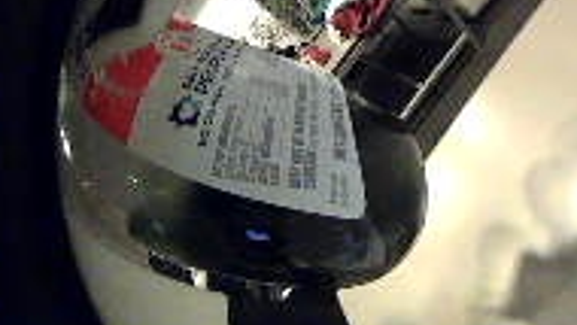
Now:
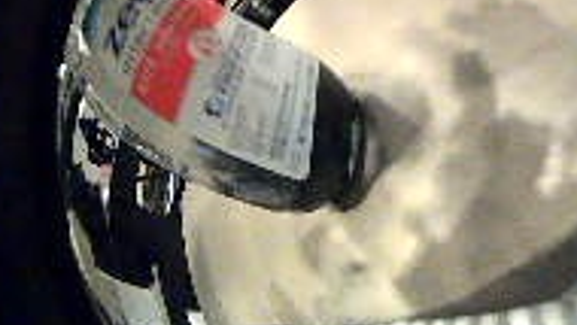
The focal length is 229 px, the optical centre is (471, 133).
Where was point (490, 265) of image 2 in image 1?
out of view
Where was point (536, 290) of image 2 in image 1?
out of view
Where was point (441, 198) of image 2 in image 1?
out of view
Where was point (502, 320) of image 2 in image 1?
out of view
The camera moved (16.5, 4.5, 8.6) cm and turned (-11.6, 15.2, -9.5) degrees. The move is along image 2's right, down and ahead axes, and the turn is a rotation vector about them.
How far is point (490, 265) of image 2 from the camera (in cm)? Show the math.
Same point in image 1: out of view, so can't triangulate
Depth by eye ≈ 8.8 cm
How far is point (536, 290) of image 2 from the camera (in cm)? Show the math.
Same point in image 1: out of view, so can't triangulate
Depth by eye ≈ 7.9 cm
